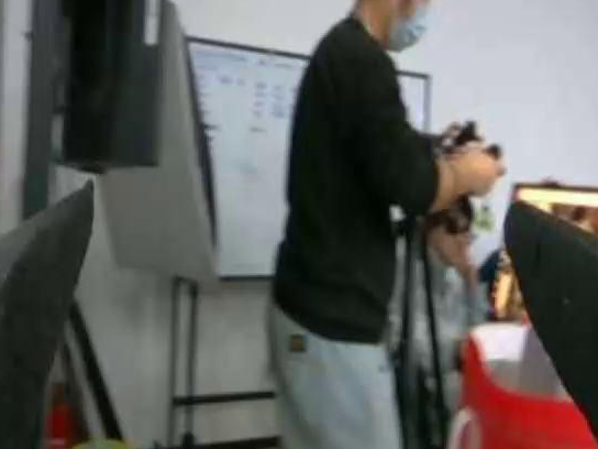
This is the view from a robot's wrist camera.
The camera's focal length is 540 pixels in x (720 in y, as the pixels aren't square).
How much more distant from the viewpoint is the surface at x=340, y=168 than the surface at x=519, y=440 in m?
0.92 metres farther.
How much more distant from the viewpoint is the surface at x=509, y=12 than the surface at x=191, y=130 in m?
1.81 metres farther.
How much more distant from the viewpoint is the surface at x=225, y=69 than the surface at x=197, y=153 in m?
1.00 metres farther.
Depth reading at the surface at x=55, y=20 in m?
About 0.75 metres from the camera.
